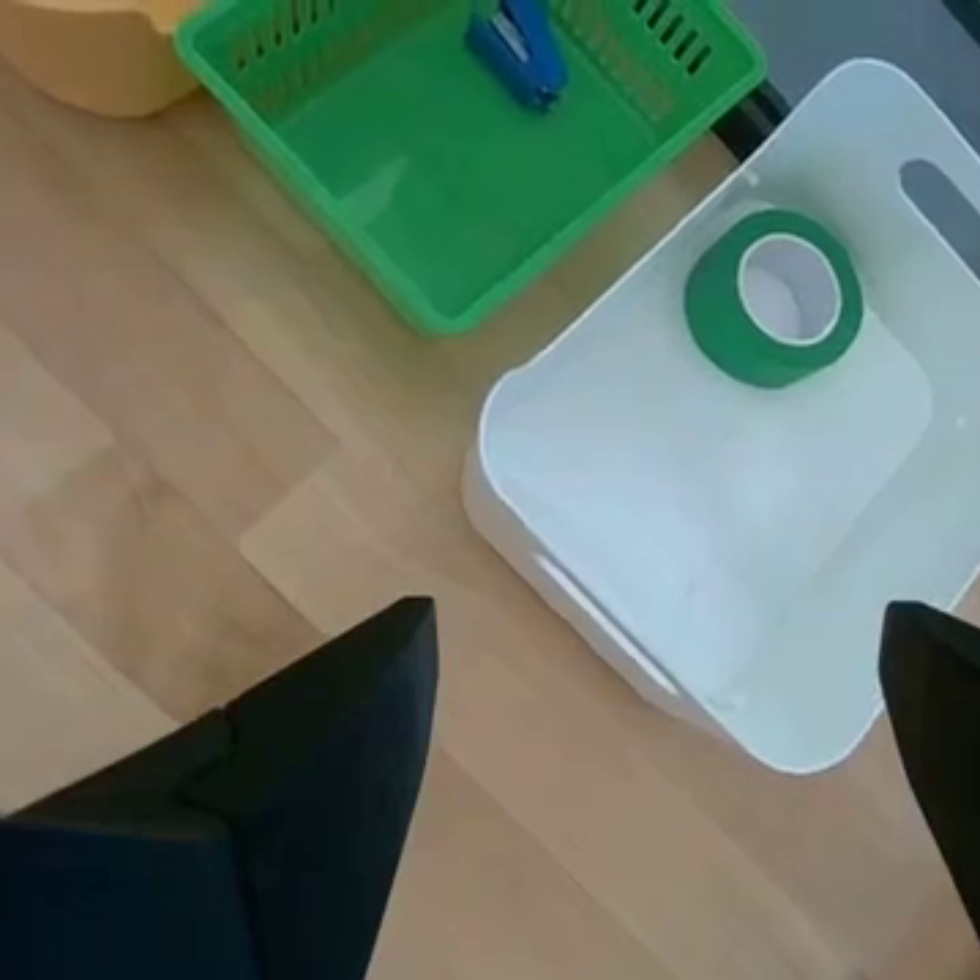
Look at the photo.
[request] If you spun the picture half a turn, which of the blue stapler or the green tape roll would sit lower in the frame?
[reply] the blue stapler
[request] When a scanner sweeps this picture from top to bottom, does it reach the blue stapler later than the green tape roll?
[reply] no
[request] If arms enter from the left and right edges of the photo and the nearer arm always does the grasp, should the right arm take the green tape roll?
[reply] yes
[request] Which way, right or left in the camera's view, would the green tape roll move if kicked on the side turned toward the blue stapler?
[reply] right
[request] To centre the white bin located at (959,435) by extending the frame, which side should I extend, left or right?
[reply] right
